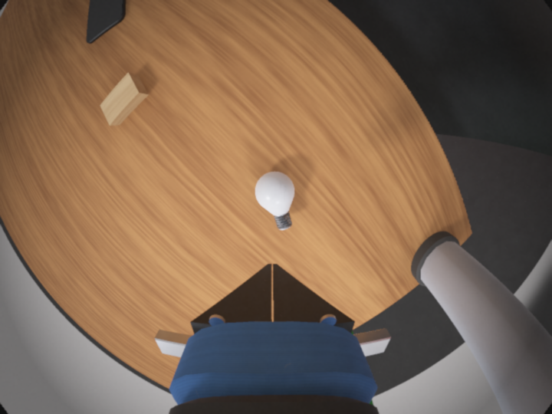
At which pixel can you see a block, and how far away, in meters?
[123,99], 0.171 meters

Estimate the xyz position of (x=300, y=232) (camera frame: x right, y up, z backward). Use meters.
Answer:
(0.028, -0.030, -0.244)

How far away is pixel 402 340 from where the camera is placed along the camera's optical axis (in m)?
1.763

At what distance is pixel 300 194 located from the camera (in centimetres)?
22.8

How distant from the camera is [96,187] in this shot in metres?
0.228

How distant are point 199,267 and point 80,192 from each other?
0.769ft

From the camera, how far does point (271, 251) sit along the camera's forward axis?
0.253m

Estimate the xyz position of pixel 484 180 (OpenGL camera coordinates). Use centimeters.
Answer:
(170.9, 21.7, -111.5)

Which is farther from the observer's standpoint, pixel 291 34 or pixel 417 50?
pixel 417 50

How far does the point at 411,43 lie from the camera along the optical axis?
32.7 cm

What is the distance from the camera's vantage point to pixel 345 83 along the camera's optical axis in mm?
185

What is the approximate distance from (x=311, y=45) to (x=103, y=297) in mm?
559

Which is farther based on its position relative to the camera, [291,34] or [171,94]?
[171,94]

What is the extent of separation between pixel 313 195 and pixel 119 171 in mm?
247

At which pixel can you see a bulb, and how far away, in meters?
(276, 197), 0.189 meters

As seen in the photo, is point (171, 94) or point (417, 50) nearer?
point (171, 94)

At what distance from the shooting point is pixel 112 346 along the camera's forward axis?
0.398 m

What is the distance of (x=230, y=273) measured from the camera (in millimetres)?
267

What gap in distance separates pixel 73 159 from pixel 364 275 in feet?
1.551
